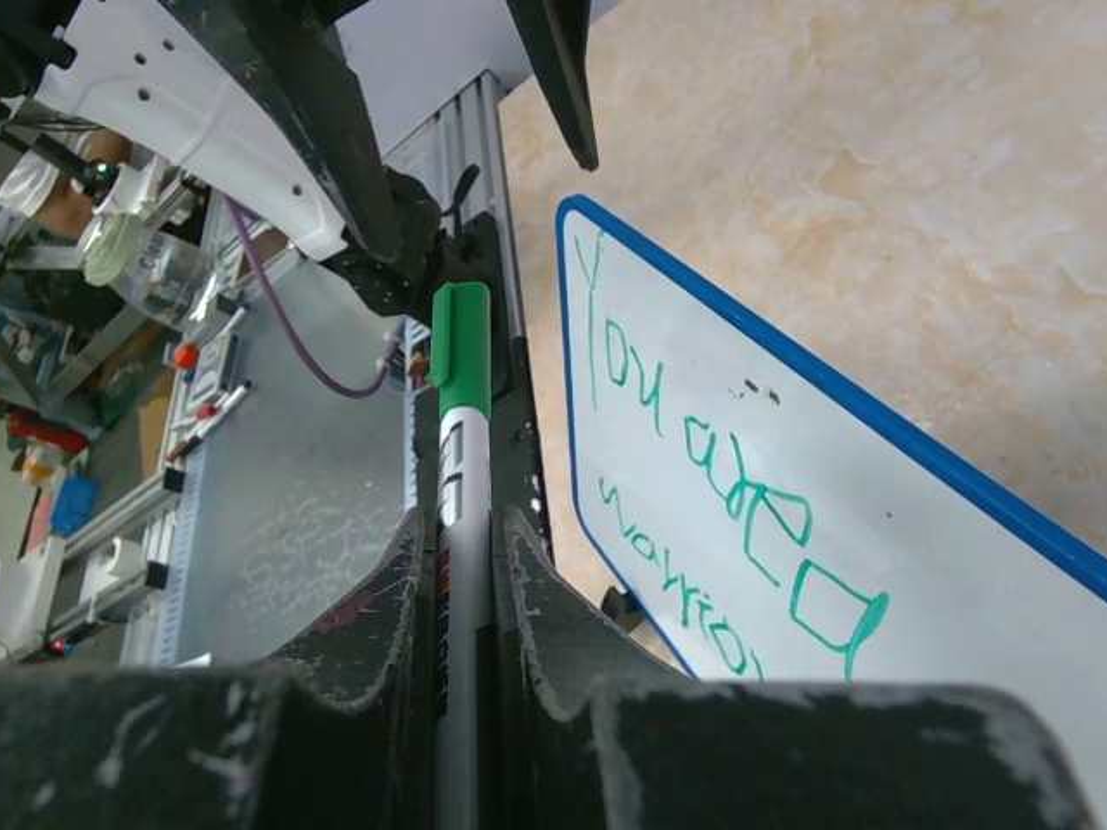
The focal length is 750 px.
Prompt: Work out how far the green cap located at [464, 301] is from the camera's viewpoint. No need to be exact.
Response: 18 centimeters

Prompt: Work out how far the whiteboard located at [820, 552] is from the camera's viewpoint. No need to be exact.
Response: 23 centimeters

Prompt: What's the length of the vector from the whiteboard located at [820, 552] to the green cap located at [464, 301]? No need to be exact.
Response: 14 centimeters

